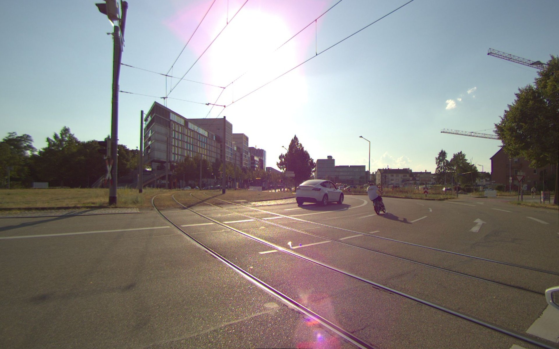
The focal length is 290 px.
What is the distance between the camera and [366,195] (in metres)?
13.7

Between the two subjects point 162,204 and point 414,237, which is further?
point 162,204

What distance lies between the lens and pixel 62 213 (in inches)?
427

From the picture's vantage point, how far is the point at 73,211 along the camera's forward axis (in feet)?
36.5

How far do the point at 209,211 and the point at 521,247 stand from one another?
10427 millimetres

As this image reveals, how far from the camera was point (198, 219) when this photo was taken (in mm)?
10164

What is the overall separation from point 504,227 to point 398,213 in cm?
410

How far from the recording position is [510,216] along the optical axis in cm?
1353

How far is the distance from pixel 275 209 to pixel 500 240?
859 centimetres

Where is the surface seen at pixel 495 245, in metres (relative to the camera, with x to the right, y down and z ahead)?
(5.24, 1.62, 7.04)

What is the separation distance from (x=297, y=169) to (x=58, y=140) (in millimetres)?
53653

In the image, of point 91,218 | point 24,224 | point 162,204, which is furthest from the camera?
point 162,204

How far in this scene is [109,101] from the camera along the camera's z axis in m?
14.1

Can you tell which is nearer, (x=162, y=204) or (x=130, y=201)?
(x=130, y=201)

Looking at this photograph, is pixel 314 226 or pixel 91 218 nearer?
pixel 314 226

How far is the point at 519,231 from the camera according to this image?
9.23 meters

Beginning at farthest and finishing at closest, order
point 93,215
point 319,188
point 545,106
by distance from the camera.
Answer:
point 545,106 → point 319,188 → point 93,215

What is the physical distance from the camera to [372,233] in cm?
836

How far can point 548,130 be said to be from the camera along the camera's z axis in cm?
2174

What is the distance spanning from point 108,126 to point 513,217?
19.8 metres

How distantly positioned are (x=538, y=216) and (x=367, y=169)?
39962 millimetres

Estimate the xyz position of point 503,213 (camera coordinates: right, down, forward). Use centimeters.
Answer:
(1180, 187, 1523)

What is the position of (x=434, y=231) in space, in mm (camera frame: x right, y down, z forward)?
(4728, 1628, 8887)
